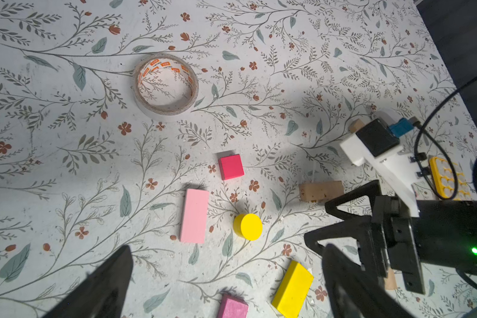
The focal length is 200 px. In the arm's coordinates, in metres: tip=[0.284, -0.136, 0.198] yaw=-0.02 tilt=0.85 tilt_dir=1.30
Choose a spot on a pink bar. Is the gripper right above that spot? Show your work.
Pink bar: pixel (193, 229)
Where the gripper would land: (186, 235)
Offset right in the image ≈ 0.008 m
Offset up in the image ≈ 0.005 m
Image right, in the arm's axes = (cos(yaw), sin(yaw)) = (cos(-0.02), sin(-0.02)) = (1.000, -0.020)
Image up, in the arm's axes = (-sin(yaw), cos(yaw)) = (0.020, 1.000)
Move = offset right · image right + offset up · image up = 0.008 · (1.000, -0.020) + 0.005 · (0.020, 1.000) = (0.008, 0.005) m
Target = tip + move = (0.284, -0.136) + (0.008, 0.005) = (0.292, -0.131) m
Length of the move = √(0.008² + 0.005²) = 0.009 m
Lined up (within 0.02 m)? 0.009 < 0.02, so yes
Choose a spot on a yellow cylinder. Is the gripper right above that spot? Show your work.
Yellow cylinder: pixel (248, 226)
Where the gripper would land: (186, 235)
Offset right in the image ≈ 0.075 m
Offset up in the image ≈ 0.008 m
Image right, in the arm's axes = (cos(yaw), sin(yaw)) = (cos(-0.02), sin(-0.02)) = (1.000, -0.020)
Image up, in the arm's axes = (-sin(yaw), cos(yaw)) = (0.020, 1.000)
Move = offset right · image right + offset up · image up = 0.075 · (1.000, -0.020) + 0.008 · (0.020, 1.000) = (0.075, 0.007) m
Target = tip + move = (0.284, -0.136) + (0.075, 0.007) = (0.359, -0.129) m
Length of the move = √(0.075² + 0.007²) = 0.075 m
Lined up (within 0.02 m)? 0.075 ≥ 0.02, so no
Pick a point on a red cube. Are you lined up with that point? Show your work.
Red cube: pixel (229, 164)
Where the gripper would land: (186, 235)
Offset right in the image ≈ 0.055 m
Offset up in the image ≈ 0.085 m
Image right, in the arm's axes = (cos(yaw), sin(yaw)) = (cos(-0.02), sin(-0.02)) = (1.000, -0.020)
Image up, in the arm's axes = (-sin(yaw), cos(yaw)) = (0.020, 1.000)
Move = offset right · image right + offset up · image up = 0.055 · (1.000, -0.020) + 0.085 · (0.020, 1.000) = (0.057, 0.084) m
Target = tip + move = (0.284, -0.136) + (0.057, 0.084) = (0.341, -0.052) m
Length of the move = √(0.057² + 0.084²) = 0.102 m
Lined up (within 0.02 m)? 0.102 ≥ 0.02, so no
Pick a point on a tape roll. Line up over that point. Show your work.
Tape roll: pixel (165, 78)
Where the gripper would land: (186, 235)
Offset right in the image ≈ -0.045 m
Offset up in the image ≈ 0.207 m
Image right, in the arm's axes = (cos(yaw), sin(yaw)) = (cos(-0.02), sin(-0.02)) = (1.000, -0.020)
Image up, in the arm's axes = (-sin(yaw), cos(yaw)) = (0.020, 1.000)
Move = offset right · image right + offset up · image up = -0.045 · (1.000, -0.020) + 0.207 · (0.020, 1.000) = (-0.041, 0.208) m
Target = tip + move = (0.284, -0.136) + (-0.041, 0.208) = (0.243, 0.072) m
Length of the move = √((-0.041)² + 0.208²) = 0.212 m
Lined up to begin with (within 0.02 m)? 0.212 ≥ 0.02, so no
